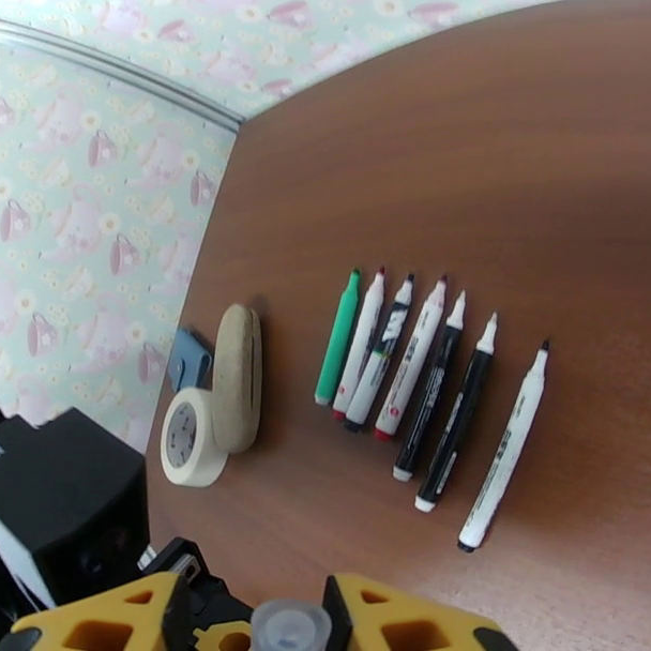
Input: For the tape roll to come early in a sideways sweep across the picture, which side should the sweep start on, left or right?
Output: left
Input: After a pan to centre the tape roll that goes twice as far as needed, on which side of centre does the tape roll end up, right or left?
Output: right
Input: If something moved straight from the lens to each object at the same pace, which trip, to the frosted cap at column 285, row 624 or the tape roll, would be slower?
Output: the tape roll
